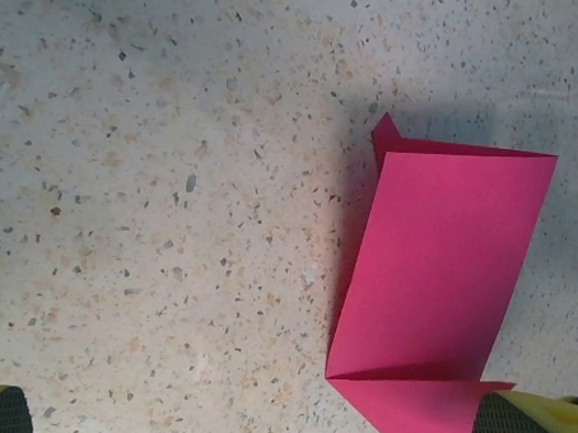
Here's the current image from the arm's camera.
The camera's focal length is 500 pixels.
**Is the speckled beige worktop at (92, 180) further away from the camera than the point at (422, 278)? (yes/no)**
No

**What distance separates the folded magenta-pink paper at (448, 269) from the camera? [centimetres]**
20.8 centimetres

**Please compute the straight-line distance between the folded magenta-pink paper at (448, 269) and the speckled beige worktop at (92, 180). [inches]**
5.7 inches

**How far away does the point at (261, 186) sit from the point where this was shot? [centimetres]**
17.0 centimetres

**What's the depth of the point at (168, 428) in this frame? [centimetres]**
16.0 centimetres

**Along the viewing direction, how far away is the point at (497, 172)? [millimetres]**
199 millimetres

